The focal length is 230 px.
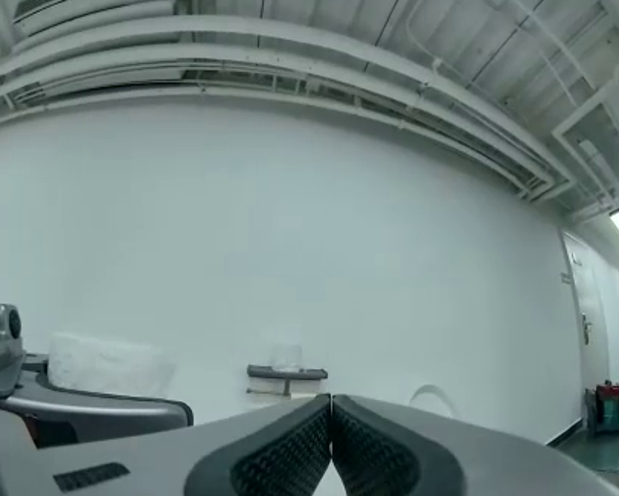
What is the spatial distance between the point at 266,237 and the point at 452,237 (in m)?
1.103

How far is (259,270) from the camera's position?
0.969 metres

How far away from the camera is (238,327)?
0.867 m

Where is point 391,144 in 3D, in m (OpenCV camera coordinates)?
(0.548, -0.729, 1.487)

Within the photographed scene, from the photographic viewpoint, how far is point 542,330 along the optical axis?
117.7cm

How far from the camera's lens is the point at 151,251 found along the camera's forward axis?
3.011ft

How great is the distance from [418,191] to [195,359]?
1.498 m

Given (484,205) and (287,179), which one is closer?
(287,179)

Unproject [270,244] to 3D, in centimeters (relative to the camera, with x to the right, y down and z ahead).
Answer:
(-17.3, -1.5, 102.6)

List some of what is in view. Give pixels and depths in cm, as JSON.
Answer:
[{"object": "holder", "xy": [288, 377], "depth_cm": 75.5}]

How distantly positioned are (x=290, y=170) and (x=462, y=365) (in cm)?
140.2

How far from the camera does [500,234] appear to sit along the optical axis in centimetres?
141.7

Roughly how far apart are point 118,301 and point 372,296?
1.127 meters

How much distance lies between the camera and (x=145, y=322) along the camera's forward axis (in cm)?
80.7

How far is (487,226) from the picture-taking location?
1.405 m

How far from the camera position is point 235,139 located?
4.086 ft

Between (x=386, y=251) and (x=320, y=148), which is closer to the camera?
(x=386, y=251)

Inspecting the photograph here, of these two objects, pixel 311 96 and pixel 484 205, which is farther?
pixel 484 205
